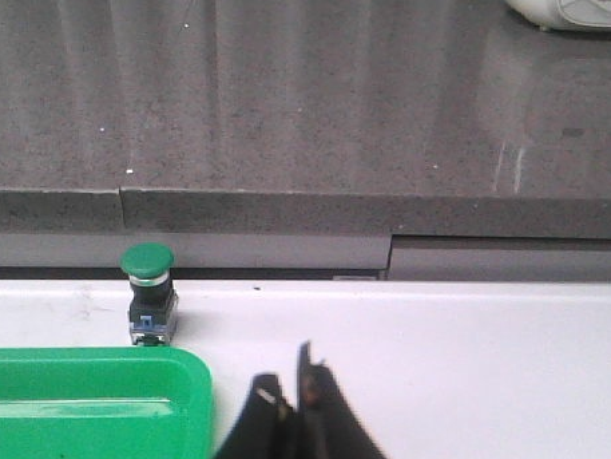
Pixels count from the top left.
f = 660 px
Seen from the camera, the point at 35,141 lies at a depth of 58.1 cm.
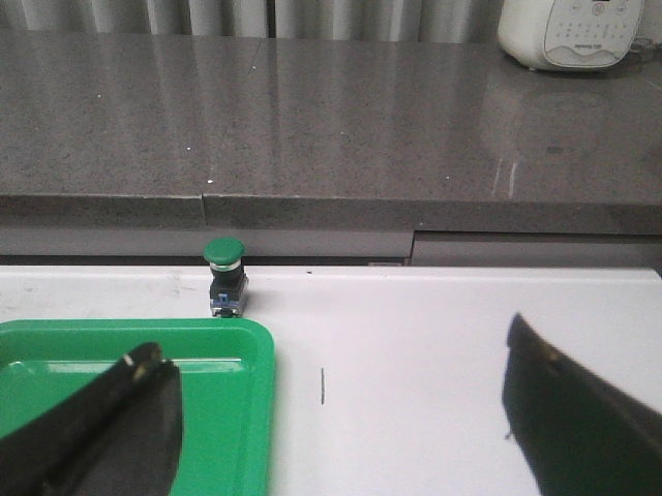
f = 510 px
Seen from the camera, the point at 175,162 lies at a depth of 57.7 cm.
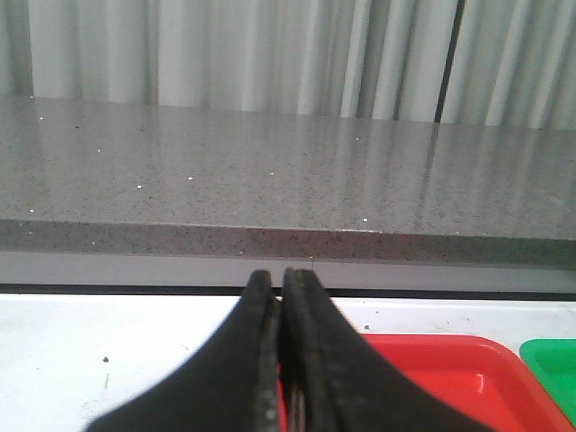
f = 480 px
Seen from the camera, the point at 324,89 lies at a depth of 119.2 cm.
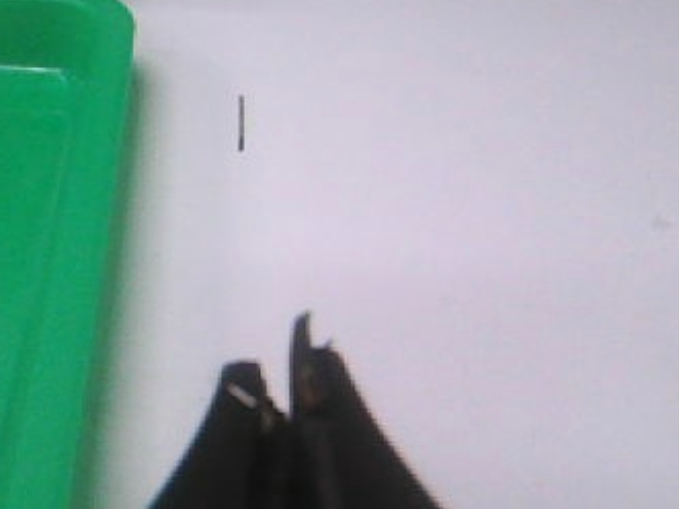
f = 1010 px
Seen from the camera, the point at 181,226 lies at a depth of 33.7 cm.
